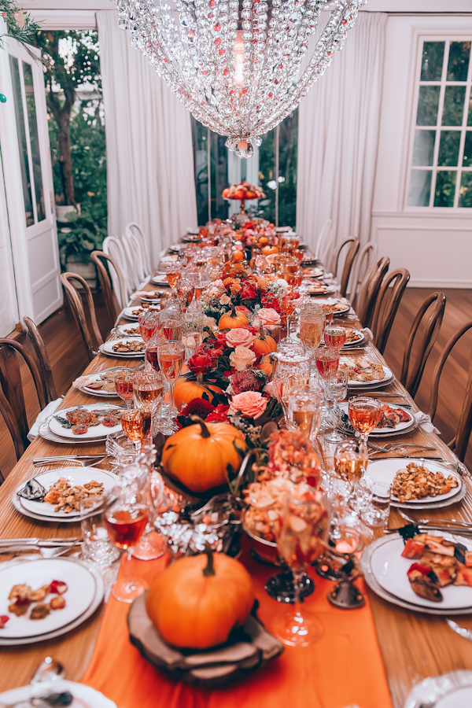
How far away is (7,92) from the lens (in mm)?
4516

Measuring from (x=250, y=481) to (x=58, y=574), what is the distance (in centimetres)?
36

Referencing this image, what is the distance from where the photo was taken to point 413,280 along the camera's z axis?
6766 mm

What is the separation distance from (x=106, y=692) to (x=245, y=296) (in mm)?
1484

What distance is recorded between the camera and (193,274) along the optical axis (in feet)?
8.77

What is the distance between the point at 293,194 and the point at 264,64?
3.86 m

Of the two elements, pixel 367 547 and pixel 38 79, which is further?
pixel 38 79

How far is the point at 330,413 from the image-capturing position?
1.69 meters

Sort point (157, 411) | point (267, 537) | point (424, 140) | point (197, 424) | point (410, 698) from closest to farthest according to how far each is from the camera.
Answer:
point (410, 698) → point (267, 537) → point (197, 424) → point (157, 411) → point (424, 140)

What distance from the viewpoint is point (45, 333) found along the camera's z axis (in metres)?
5.15

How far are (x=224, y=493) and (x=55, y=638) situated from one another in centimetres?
35

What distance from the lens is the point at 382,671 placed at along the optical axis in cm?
85

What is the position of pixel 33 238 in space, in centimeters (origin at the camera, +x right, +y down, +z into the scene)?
(-177, -101, 519)

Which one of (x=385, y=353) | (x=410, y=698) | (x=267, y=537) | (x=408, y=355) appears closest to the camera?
(x=410, y=698)

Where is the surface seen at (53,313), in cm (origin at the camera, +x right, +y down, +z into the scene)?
(-180, -40, 584)

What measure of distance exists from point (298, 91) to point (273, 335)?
2.14 meters

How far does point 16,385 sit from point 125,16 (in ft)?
6.70

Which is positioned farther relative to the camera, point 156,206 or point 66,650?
point 156,206

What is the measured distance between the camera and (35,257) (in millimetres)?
5273

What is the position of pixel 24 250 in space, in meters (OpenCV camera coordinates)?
(-1.72, -0.84, 4.84)

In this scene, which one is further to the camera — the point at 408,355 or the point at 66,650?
the point at 408,355

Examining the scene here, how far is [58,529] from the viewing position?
119cm

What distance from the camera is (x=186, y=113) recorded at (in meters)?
6.24
